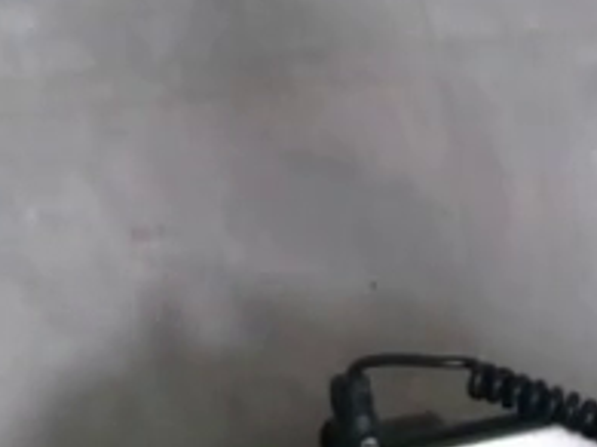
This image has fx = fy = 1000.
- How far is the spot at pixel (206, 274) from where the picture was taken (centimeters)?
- Close to 72.6 centimeters.
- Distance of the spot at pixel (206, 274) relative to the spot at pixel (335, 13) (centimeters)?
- Best guess: 23.6 centimeters.
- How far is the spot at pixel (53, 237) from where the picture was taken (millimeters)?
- 707 millimeters.
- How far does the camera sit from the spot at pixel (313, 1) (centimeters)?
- Maybe 79.8 centimeters.
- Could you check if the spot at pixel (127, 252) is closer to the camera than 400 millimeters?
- No
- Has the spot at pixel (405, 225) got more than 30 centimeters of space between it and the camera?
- Yes
